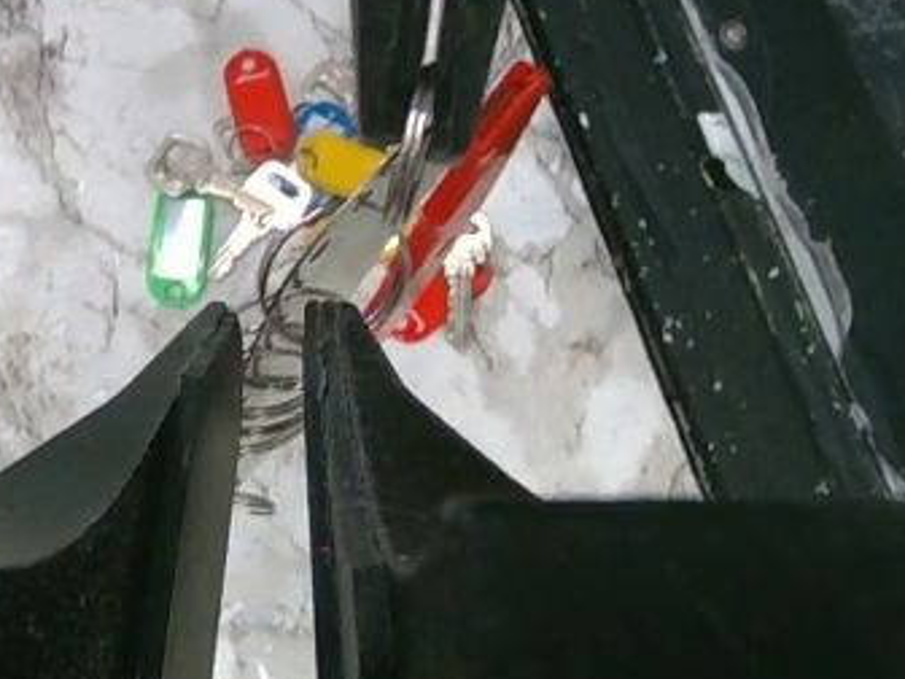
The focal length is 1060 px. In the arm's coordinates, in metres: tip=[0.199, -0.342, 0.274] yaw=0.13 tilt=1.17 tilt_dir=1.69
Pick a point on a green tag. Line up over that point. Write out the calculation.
Green tag: at (181, 249)
Where the gripper would land: (282, 441)
Offset right in the picture ≈ -0.039 m
Offset up in the picture ≈ 0.072 m
Picture right, in the arm's axes = (cos(yaw), sin(yaw)) = (cos(0.13), sin(0.13)) = (0.992, 0.130)
Picture up, in the arm's axes = (-sin(yaw), cos(yaw)) = (-0.130, 0.992)
Move = offset right * picture right + offset up * picture up = -0.039 * (0.992, 0.130) + 0.072 * (-0.130, 0.992) = (-0.048, 0.066) m
Goal = tip + move = (0.199, -0.342) + (-0.048, 0.066) = (0.151, -0.276) m
Length of the move = sqrt((-0.048)^2 + 0.066^2) = 0.082 m
Lined up before moving (within 0.02 m)? 0.082 >= 0.02, so no
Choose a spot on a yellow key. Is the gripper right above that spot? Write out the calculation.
Yellow key: at (335, 165)
Where the gripper would land: (282, 441)
Offset right in the picture ≈ 0.019 m
Offset up in the picture ≈ 0.102 m
Picture right, in the arm's axes = (cos(yaw), sin(yaw)) = (cos(0.13), sin(0.13)) = (0.992, 0.130)
Picture up, in the arm's axes = (-sin(yaw), cos(yaw)) = (-0.130, 0.992)
Move = offset right * picture right + offset up * picture up = 0.019 * (0.992, 0.130) + 0.102 * (-0.130, 0.992) = (0.006, 0.104) m
Goal = tip + move = (0.199, -0.342) + (0.006, 0.104) = (0.205, -0.238) m
Length of the move = sqrt(0.006^2 + 0.104^2) = 0.104 m
Lined up (within 0.02 m)? 0.104 >= 0.02, so no
